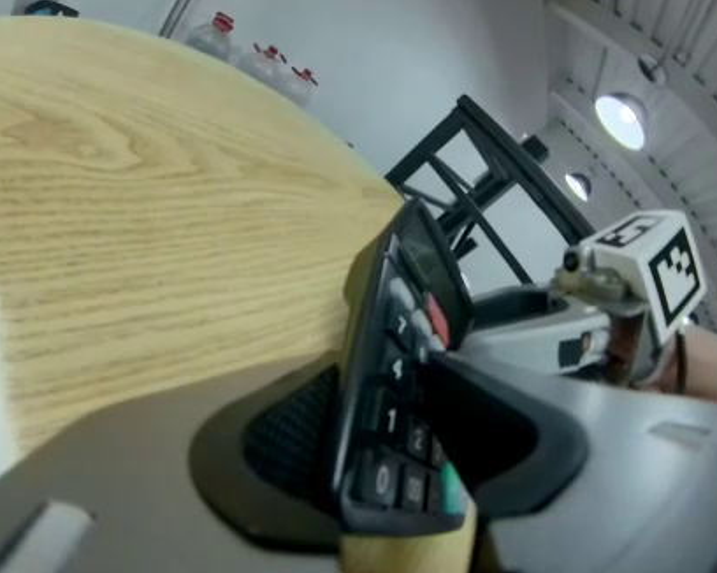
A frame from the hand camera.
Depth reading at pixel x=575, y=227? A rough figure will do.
563 millimetres
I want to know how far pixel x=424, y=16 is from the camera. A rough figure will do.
1213 millimetres
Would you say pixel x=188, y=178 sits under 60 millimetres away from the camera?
No
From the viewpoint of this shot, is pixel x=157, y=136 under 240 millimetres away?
Yes
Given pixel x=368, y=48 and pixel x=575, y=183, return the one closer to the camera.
Pixel x=368, y=48
